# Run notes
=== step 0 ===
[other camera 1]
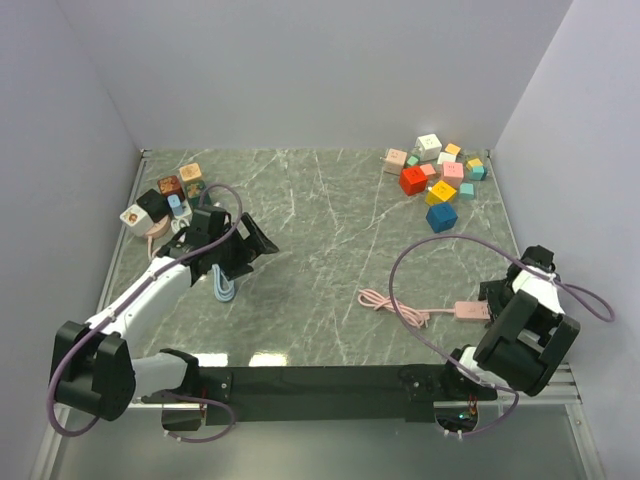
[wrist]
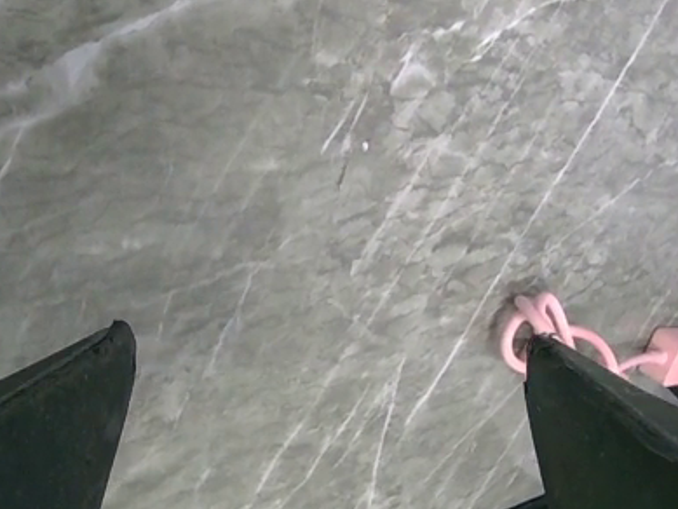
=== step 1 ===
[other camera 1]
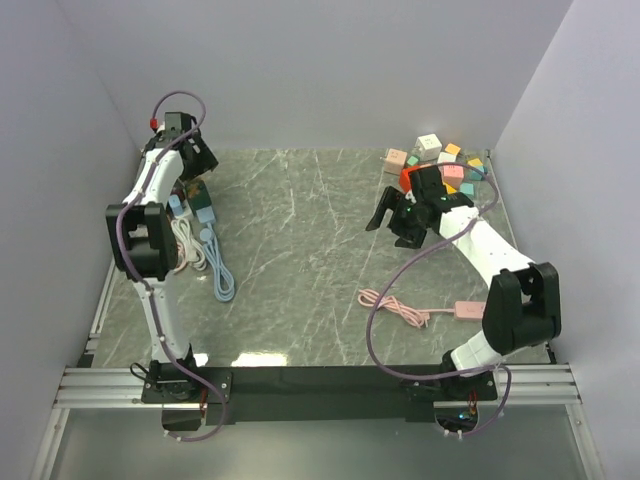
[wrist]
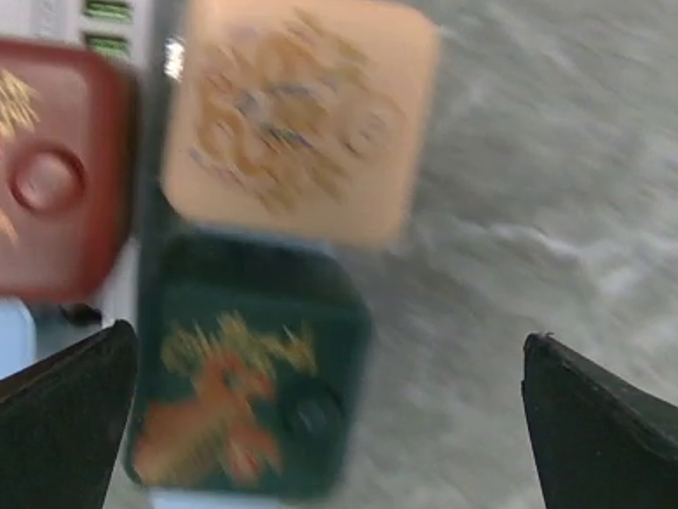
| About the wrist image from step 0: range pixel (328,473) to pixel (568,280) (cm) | 20 |
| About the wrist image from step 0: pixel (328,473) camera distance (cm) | 36 |
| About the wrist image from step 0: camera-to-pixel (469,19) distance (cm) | 30 |
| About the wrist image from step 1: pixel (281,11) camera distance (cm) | 15 |
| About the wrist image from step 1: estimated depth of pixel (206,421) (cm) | 16 |
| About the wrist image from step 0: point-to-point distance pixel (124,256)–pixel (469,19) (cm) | 18 |
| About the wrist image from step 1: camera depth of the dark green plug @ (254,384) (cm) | 16 |
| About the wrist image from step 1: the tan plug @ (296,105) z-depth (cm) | 15 |
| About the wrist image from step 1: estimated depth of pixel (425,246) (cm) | 25 |
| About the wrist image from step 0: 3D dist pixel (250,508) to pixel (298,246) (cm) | 14 |
